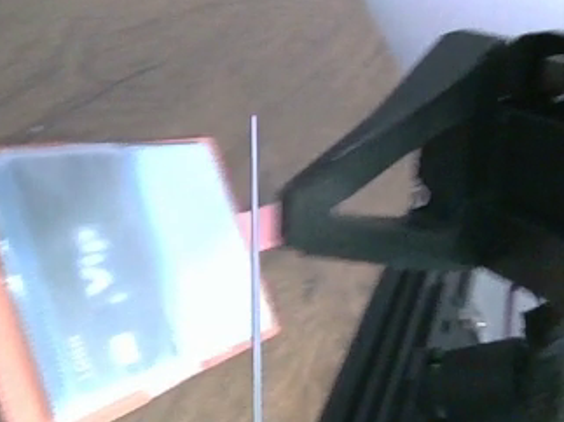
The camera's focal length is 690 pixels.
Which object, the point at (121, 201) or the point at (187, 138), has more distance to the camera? the point at (187, 138)
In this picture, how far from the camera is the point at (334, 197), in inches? 6.1 in
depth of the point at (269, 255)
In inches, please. 14.4 in
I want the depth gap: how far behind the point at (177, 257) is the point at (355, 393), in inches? 4.0 in
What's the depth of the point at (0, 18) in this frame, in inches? 10.5 in
